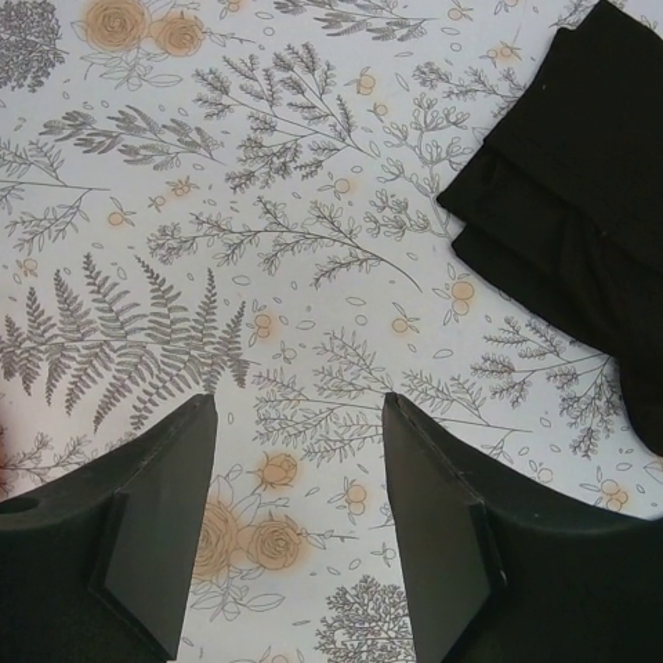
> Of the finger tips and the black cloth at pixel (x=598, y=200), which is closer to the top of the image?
The black cloth at pixel (x=598, y=200) is nearer the top of the image than the finger tips.
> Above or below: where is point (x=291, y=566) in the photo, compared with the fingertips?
In the photo, point (x=291, y=566) is below the fingertips.
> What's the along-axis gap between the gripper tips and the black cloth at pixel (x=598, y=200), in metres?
Looks like 0.17 metres.
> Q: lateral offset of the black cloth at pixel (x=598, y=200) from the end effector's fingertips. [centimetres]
17 centimetres right, roughly.
